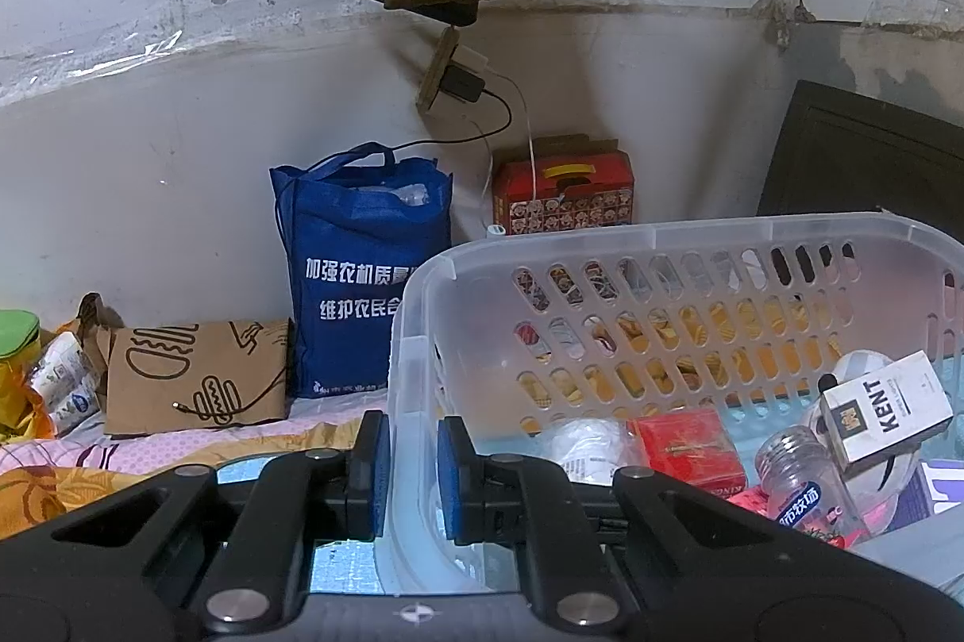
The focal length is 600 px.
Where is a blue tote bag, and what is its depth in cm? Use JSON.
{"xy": [360, 273], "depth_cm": 84.6}
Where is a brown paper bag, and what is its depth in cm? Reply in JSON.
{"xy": [198, 380], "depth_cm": 89.2}
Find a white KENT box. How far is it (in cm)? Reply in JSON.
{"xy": [884, 408], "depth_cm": 18.9}
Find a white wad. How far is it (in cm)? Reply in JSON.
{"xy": [587, 444], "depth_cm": 24.4}
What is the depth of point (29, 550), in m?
0.063
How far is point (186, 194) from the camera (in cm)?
87.7
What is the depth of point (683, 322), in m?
0.263
